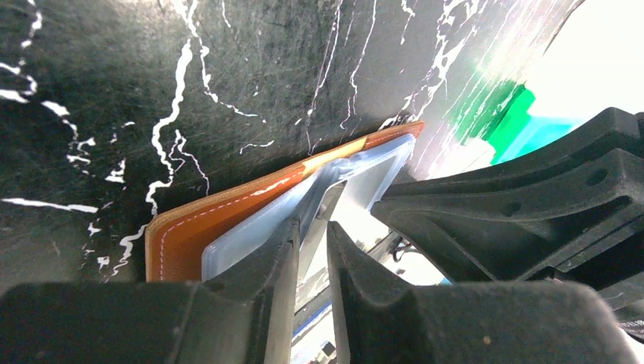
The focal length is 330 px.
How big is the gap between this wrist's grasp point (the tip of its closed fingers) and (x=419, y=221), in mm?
71

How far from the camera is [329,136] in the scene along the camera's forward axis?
0.433 ft

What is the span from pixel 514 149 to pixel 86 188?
51.2 cm

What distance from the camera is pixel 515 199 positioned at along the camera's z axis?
0.142 m

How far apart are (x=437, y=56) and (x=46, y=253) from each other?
164 mm

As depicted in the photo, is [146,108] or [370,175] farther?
[370,175]

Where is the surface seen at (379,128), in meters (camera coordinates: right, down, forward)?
(0.032, -0.028, 0.164)

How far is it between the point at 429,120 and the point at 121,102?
19.1 cm

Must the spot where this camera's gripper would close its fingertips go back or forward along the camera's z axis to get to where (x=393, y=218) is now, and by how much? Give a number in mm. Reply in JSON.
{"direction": "forward", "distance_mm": 48}

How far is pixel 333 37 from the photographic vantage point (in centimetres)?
9.5

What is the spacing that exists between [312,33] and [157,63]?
4.2cm

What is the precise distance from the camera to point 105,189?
0.238 ft

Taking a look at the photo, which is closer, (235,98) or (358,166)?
(235,98)

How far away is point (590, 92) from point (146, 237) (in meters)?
0.474

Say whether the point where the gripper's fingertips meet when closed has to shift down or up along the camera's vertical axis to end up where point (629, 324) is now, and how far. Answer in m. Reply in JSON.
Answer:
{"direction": "down", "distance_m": 0.041}

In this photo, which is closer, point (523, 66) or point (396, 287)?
point (396, 287)

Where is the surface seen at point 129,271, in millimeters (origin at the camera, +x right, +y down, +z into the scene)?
(-55, 26, 97)

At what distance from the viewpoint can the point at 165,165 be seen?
0.081 m

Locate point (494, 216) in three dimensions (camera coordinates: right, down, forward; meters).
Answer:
(0.079, 0.014, 0.144)

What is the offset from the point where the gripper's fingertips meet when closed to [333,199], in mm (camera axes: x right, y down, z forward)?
(10, -11, 3)

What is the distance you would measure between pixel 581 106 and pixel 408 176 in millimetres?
274

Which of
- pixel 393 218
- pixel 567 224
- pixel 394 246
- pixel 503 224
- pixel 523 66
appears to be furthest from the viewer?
pixel 394 246

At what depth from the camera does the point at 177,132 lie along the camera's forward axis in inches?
3.02

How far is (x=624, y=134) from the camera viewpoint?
125mm

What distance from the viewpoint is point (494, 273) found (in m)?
0.160

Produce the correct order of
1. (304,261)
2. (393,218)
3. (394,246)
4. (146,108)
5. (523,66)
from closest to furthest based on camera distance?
(146,108) → (304,261) → (393,218) → (523,66) → (394,246)

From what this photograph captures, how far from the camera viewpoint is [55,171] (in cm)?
6.2
